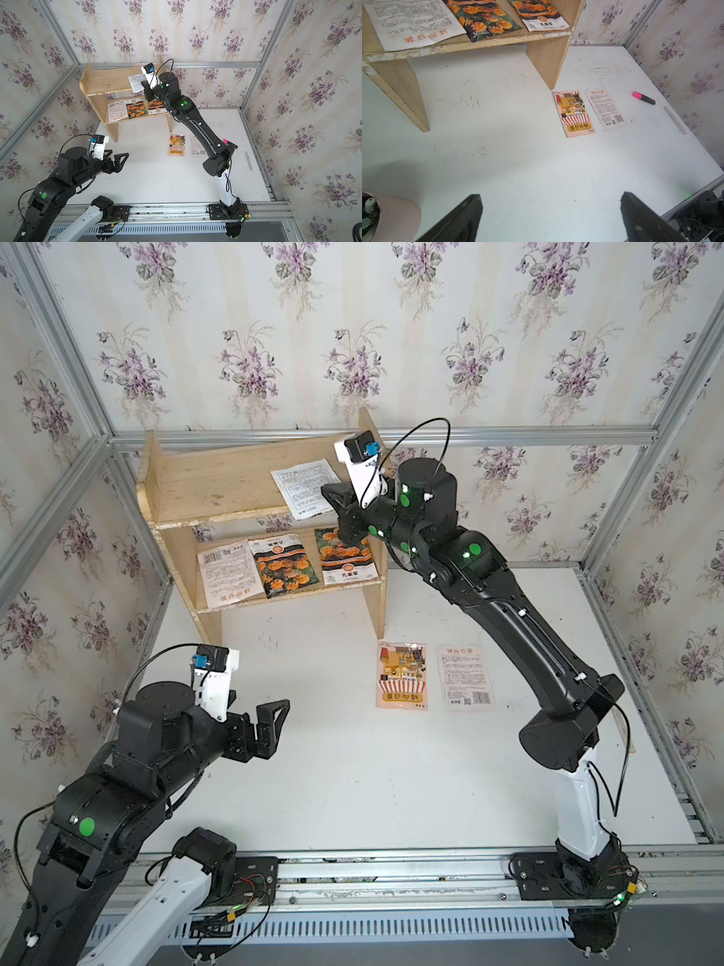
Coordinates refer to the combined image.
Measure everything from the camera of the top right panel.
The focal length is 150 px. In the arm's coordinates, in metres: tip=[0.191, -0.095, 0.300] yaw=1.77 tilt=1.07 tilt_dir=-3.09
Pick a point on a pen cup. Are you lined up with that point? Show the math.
Pen cup: pixel (391, 219)
Spot straight below the gripper: (518, 214)
Gap right in the picture ≈ -0.184 m
Gap up in the picture ≈ -0.009 m
Picture right, in the arm's axes = (cos(yaw), sin(yaw)) = (cos(1.77), sin(1.77)) = (-0.198, 0.980)
Picture up, in the arm's axes = (-sin(yaw), cos(yaw)) = (-0.980, -0.198)
Move = gap right × picture right + gap up × picture up = -0.184 × (-0.198, 0.980) + (-0.009) × (-0.980, -0.198) = (0.045, -0.179) m
Target = tip + move = (0.191, -0.095) + (0.045, -0.179) = (0.236, -0.274) m
Distance to move = √(0.045² + (-0.179)²) = 0.185 m
Lined up (within 0.02 m)? 0.185 ≥ 0.02, so no
